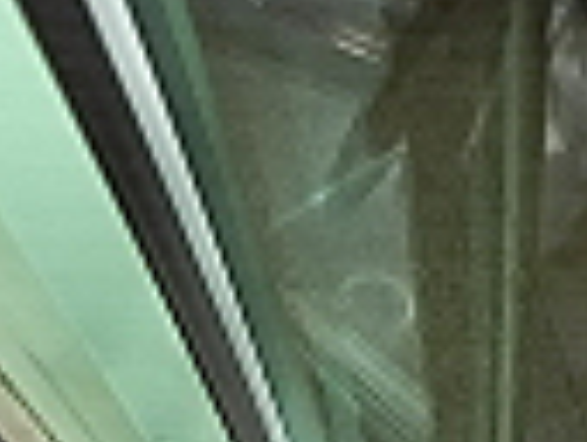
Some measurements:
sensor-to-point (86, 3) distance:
19.0 centimetres
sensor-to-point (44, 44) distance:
19.3 centimetres
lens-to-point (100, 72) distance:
20.9 centimetres
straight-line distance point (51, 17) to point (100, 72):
2.6 centimetres
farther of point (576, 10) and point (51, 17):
point (576, 10)
